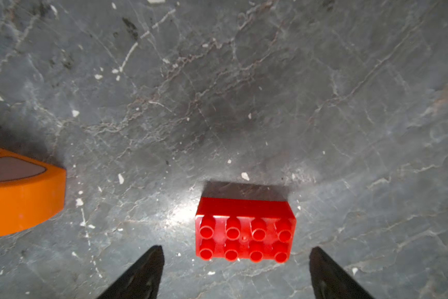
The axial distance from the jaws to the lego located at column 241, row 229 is 1.7 cm.
